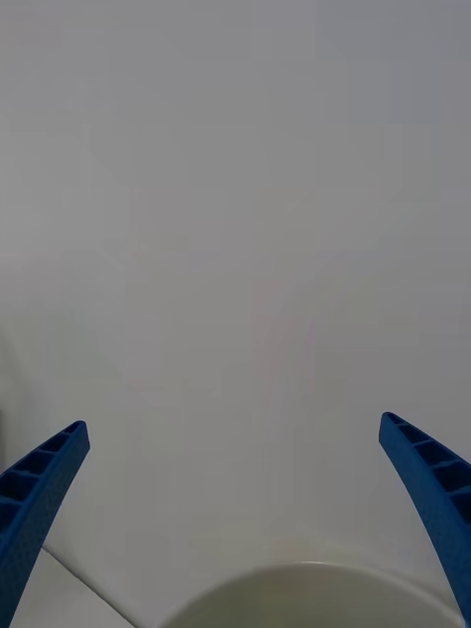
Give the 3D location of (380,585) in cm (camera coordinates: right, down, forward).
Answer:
(8.5, 16.0, 22.6)

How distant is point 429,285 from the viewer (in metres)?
0.18

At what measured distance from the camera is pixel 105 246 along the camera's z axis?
34.5 centimetres

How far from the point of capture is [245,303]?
25.3 cm

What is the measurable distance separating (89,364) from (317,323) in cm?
27.5

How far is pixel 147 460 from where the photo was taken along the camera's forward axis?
0.38 m

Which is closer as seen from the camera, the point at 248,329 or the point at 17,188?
the point at 248,329

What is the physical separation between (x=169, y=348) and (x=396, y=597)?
218 millimetres

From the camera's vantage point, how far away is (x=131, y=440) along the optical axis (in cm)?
38.9

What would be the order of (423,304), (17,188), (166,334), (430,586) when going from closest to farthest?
(423,304) < (430,586) < (166,334) < (17,188)

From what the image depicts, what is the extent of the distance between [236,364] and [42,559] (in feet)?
2.08

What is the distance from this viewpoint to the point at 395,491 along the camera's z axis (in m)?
0.21

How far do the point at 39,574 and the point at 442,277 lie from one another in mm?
745

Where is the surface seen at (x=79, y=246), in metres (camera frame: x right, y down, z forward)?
(-0.148, -0.064, 0.368)

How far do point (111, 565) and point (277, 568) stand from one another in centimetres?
35.7

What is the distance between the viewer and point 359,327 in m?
0.21

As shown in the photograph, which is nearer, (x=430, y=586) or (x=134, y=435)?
(x=430, y=586)

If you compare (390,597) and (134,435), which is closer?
(390,597)

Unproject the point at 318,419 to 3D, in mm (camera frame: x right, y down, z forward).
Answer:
(51, 64, 236)

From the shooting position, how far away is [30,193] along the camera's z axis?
0.40 metres

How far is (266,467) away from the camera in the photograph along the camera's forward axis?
27.5cm

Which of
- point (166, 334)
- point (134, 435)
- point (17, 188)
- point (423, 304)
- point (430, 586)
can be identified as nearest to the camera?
point (423, 304)

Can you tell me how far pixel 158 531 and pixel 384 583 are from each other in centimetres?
25.1
